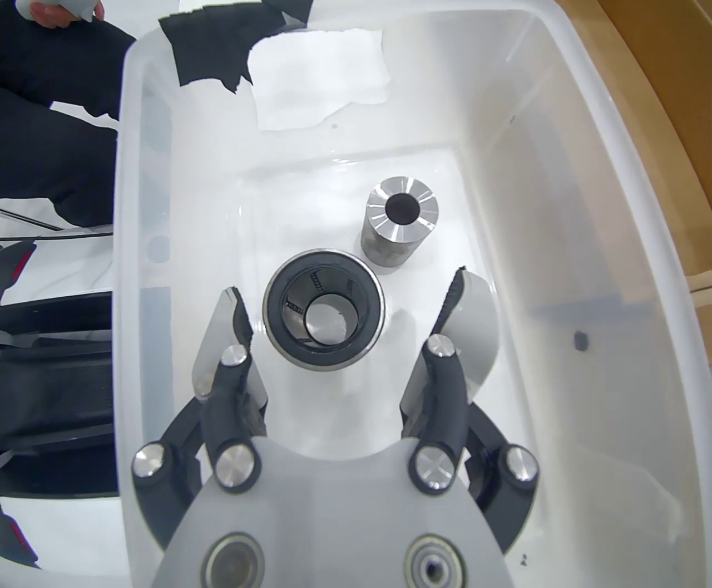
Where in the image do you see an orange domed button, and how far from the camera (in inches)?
The camera can't see the orange domed button from here.
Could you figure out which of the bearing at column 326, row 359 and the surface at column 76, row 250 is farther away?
The surface at column 76, row 250.
